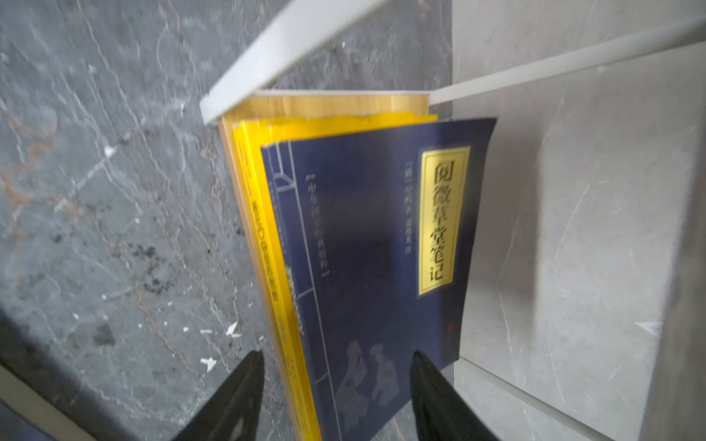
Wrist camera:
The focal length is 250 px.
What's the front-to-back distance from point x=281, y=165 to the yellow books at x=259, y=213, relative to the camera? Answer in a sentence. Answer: The yellow books at x=259, y=213 sit 1.2 inches further back.
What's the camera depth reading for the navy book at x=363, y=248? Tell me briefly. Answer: Around 5.2 inches.
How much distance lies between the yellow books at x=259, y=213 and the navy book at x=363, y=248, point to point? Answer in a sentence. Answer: I get 2.3 inches.
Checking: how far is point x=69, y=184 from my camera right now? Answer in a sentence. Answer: I'd say 4.9 inches.
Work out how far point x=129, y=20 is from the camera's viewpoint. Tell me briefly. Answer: Depth: 5.2 inches.
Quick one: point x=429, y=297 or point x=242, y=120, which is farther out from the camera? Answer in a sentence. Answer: Point x=429, y=297 is further.
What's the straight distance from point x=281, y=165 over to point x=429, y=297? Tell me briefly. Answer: roughly 4.9 inches
